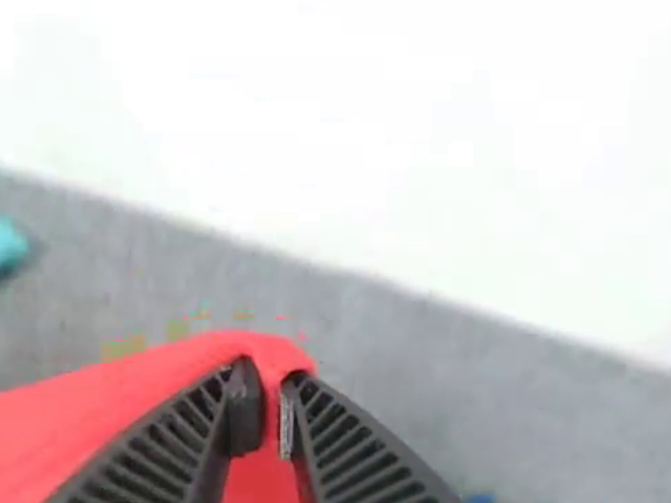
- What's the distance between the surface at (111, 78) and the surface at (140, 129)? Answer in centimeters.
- Close to 3.9 cm.
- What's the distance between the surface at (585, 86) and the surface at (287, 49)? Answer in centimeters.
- Close to 16.4 cm.
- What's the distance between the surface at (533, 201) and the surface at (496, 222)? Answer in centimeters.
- Close to 2.9 cm.
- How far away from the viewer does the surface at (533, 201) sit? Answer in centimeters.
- 41.2 cm from the camera.
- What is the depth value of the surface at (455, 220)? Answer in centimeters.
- Estimated at 43.5 cm.
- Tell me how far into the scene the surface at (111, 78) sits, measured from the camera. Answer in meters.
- The surface at (111, 78) sits about 0.384 m away.
